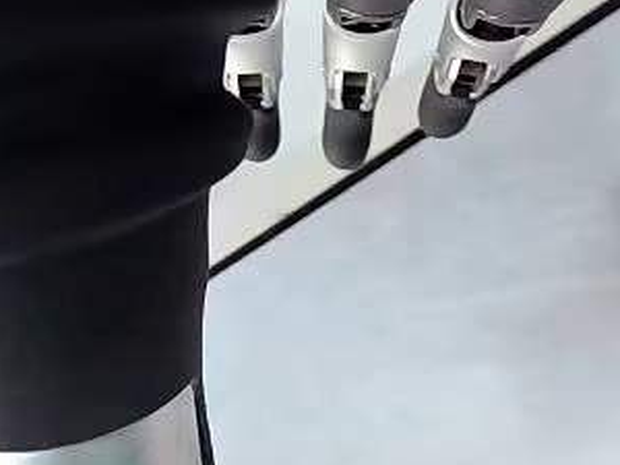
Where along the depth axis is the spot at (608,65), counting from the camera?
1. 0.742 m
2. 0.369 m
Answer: 2
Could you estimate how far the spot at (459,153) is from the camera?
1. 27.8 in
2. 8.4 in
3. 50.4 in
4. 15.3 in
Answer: 4
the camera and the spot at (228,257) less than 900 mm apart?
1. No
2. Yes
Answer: 2
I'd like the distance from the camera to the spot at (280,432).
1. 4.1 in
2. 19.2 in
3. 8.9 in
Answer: 2
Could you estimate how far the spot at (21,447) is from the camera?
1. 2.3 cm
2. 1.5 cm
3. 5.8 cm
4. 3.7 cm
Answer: 3
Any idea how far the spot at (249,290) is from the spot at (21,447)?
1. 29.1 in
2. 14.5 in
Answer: 2
